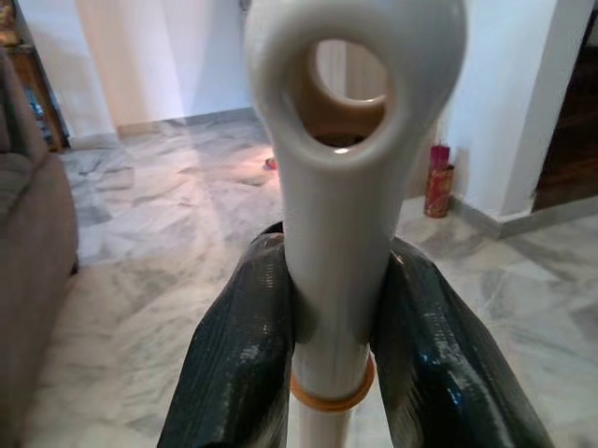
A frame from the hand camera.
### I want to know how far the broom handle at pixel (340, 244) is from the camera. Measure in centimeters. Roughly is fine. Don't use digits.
seven centimetres

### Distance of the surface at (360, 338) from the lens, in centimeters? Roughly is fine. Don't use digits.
eight centimetres

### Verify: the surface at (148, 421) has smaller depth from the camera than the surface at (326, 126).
no

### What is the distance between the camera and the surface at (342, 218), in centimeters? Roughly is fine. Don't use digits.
six centimetres

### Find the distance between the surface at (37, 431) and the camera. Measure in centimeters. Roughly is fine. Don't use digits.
ninety centimetres

